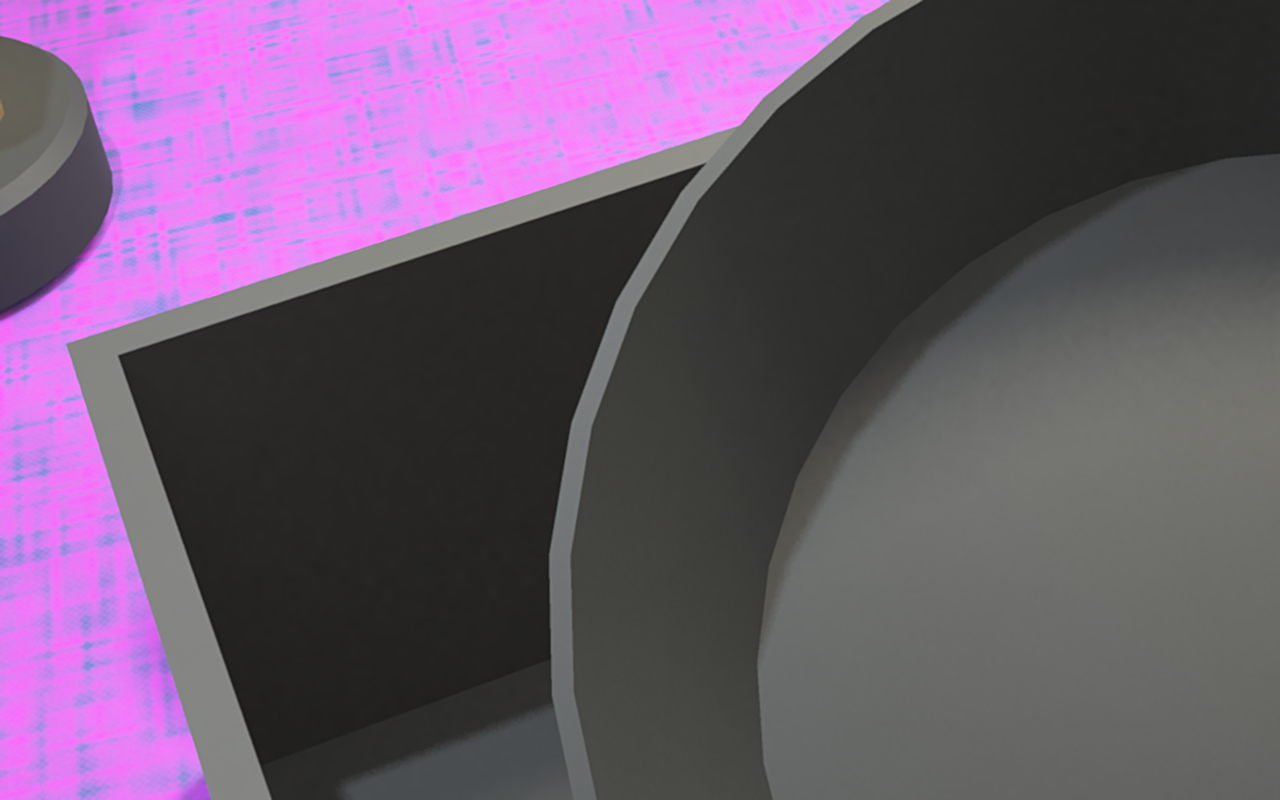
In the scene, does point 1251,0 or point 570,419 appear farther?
point 570,419

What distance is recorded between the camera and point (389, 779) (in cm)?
49.2

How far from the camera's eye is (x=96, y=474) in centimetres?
57.9

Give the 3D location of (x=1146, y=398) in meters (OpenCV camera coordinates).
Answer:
(0.082, 0.000, 0.375)

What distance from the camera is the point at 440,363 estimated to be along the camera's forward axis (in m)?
0.450

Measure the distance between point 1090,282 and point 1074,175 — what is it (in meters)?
0.019

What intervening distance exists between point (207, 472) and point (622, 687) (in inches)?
5.67

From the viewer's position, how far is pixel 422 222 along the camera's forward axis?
2.102 feet

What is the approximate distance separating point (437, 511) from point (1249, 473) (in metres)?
0.174

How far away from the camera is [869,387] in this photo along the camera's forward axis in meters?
0.381

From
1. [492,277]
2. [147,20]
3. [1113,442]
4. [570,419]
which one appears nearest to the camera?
[1113,442]

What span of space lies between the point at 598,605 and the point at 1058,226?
11.4 centimetres

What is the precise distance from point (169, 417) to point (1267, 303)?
0.650ft

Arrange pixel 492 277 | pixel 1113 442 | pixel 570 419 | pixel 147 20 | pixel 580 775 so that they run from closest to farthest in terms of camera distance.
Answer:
pixel 580 775, pixel 1113 442, pixel 492 277, pixel 570 419, pixel 147 20

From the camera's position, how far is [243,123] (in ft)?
2.253

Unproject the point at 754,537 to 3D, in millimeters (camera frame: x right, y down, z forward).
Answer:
(18, 22, 365)

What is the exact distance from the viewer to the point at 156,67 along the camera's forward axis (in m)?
0.715

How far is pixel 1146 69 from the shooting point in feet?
1.258

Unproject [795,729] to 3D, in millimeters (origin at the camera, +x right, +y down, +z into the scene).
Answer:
(24, 50, 355)

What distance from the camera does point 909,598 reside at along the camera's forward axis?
363 mm

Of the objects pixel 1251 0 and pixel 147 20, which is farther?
pixel 147 20

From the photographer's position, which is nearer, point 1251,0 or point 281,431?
point 1251,0

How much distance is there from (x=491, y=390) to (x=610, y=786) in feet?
0.511
